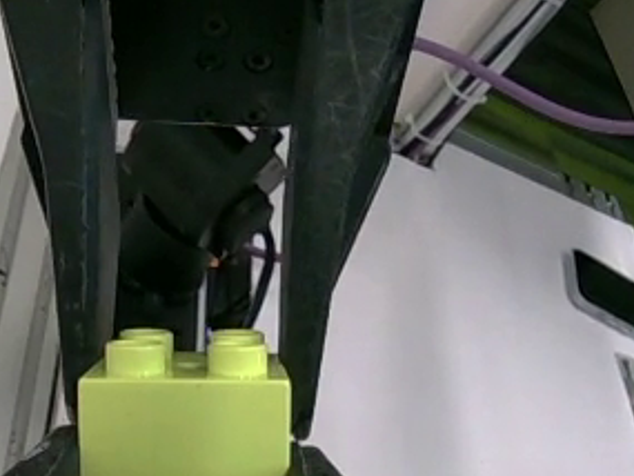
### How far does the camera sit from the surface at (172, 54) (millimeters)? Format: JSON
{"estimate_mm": 187}

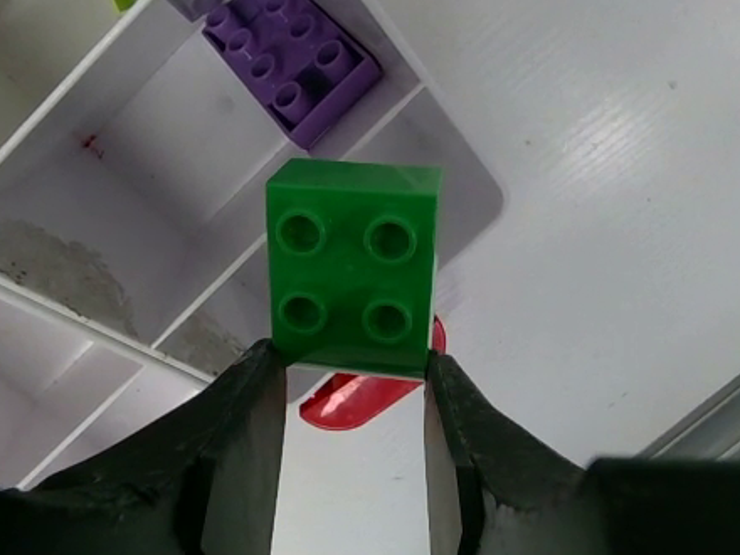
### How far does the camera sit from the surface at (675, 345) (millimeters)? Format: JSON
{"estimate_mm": 293}

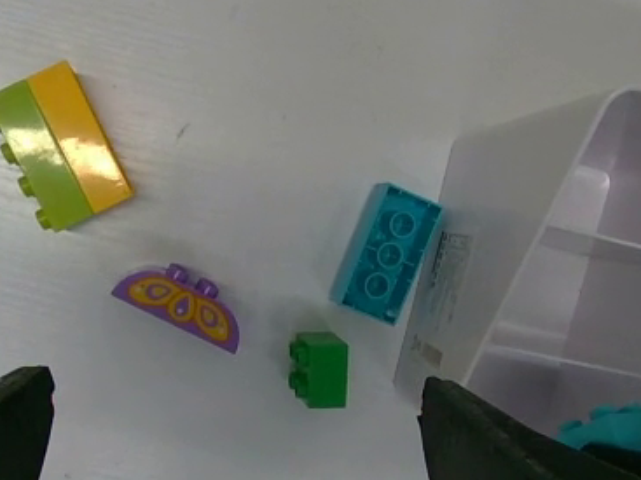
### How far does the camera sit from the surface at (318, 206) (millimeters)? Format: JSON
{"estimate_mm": 353}

